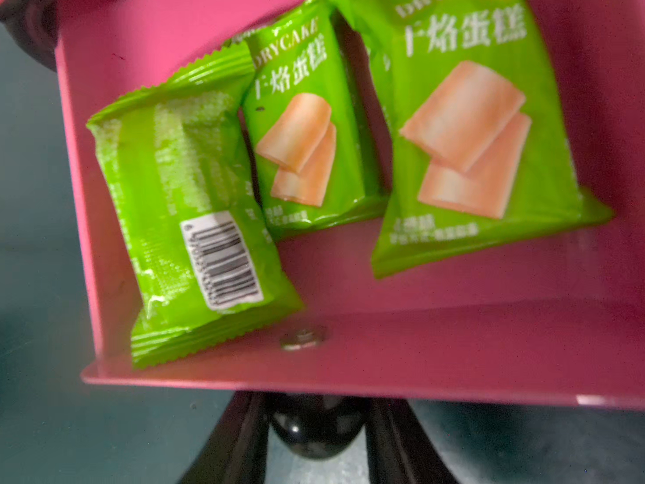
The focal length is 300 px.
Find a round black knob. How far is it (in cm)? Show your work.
Pixel: (313, 432)
Edges: (272, 425), (361, 429)
Apparent size = √((361 - 272)² + (429 - 425)²) = 89 px
Real size ≈ 2.4 cm
Distance from the camera = focal length × real size / apparent size = 300 × 2.4 / 89 = 8.1 cm
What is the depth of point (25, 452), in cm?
20.7
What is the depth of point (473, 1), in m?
0.07
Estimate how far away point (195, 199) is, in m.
0.08
